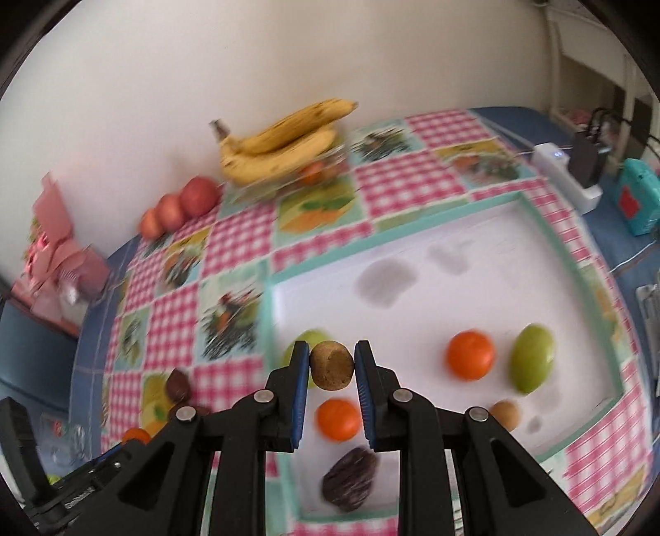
farther from camera (the dark wrinkled fruit at 350,478 vs the brown kiwi at 331,364) = dark wrinkled fruit
3D distance between the brown kiwi at 331,364 and the dark wrinkled fruit at 350,478 (cm) = 10.7
the spot at pixel 354,106 depth from viewpoint (cm) = 29.5
the spot at pixel 229,355 vs the spot at pixel 312,422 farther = spot at pixel 229,355
the spot at pixel 479,447 camera distance (cm) = 4.8
depth reading for the spot at pixel 528,153 (cm) = 25.9
